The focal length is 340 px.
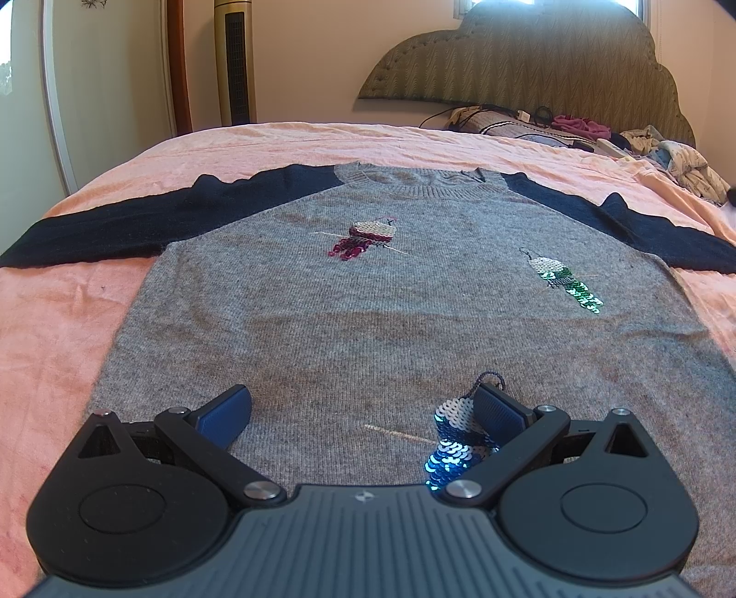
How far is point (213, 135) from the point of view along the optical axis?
0.550 metres

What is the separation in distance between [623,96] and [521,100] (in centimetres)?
61.3

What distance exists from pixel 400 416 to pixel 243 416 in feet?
0.209

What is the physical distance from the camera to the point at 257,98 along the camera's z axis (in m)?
1.141

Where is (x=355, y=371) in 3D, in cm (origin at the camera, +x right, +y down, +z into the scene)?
(-0.3, 2.9, 15.3)

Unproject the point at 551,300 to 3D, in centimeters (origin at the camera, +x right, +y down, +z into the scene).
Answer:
(12.1, -0.4, 19.8)

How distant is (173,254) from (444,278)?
18.7 centimetres

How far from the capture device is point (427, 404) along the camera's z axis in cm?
14.0

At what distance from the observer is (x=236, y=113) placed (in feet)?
3.273

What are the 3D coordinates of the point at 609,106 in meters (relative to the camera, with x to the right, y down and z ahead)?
(1.178, -0.953, 1.108)

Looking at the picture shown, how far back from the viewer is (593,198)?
36.7 cm

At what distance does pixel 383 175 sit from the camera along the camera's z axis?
0.349m

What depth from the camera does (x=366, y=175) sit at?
1.156ft

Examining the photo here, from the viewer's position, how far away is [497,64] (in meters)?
1.056

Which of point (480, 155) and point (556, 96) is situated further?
point (556, 96)

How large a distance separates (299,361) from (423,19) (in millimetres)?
1413

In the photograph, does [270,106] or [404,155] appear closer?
[404,155]

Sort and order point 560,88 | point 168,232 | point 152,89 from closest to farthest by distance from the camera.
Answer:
1. point 168,232
2. point 152,89
3. point 560,88

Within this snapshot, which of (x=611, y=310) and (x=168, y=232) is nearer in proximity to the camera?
(x=611, y=310)

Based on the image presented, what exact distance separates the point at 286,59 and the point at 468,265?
1.296 meters

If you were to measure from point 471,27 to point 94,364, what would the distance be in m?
1.508

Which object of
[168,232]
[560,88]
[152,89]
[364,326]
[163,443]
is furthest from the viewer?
[560,88]

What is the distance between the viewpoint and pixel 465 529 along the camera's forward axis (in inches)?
1.90
